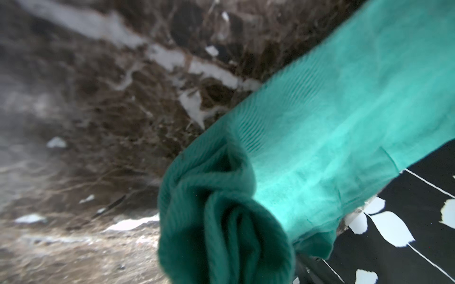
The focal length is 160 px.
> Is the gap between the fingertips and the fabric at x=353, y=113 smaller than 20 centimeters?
Yes
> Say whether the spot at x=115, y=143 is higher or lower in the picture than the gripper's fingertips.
Higher
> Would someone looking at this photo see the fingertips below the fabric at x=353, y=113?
Yes
